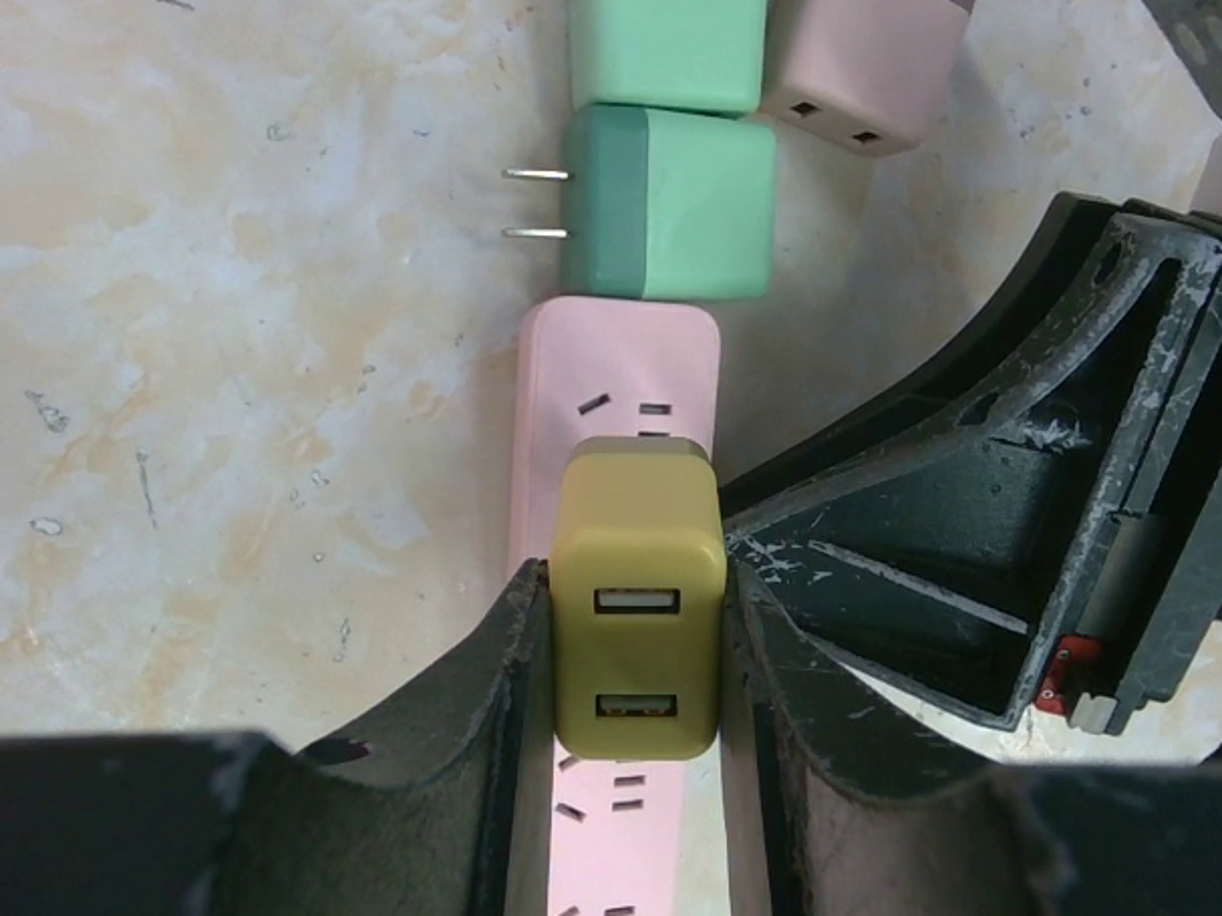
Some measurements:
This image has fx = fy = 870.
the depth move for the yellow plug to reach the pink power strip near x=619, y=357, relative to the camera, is farther
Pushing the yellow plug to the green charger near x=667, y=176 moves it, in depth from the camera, farther
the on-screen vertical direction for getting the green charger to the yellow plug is down
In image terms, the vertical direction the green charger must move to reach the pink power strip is down.
